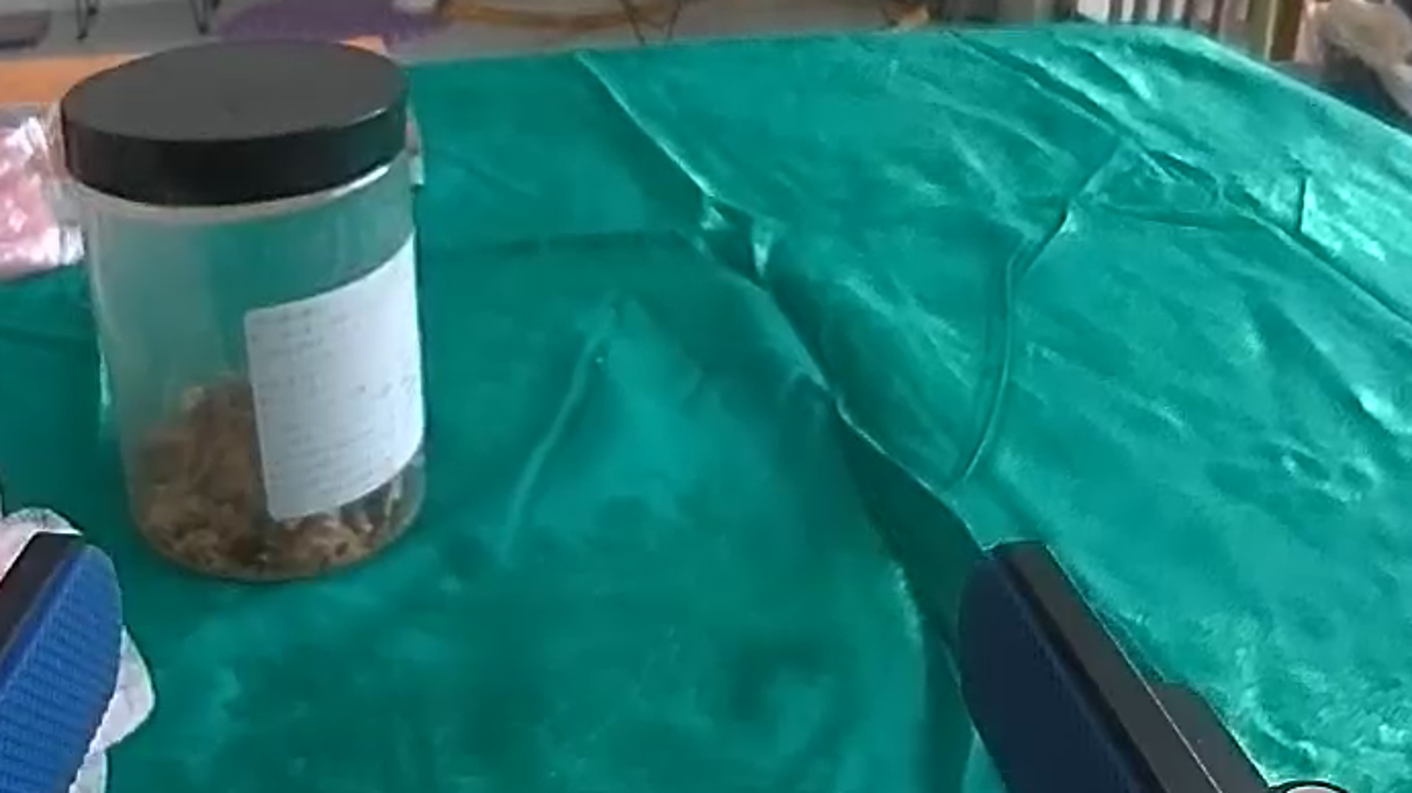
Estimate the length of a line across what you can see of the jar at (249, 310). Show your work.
Actual size ≈ 7.8 cm
Edge pixels: (91, 315), (418, 305)
Apparent size = √((418 − 91)² + (315 − 305)²) = 327 px
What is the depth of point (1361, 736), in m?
0.23
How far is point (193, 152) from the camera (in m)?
0.26
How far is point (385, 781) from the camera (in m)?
0.24
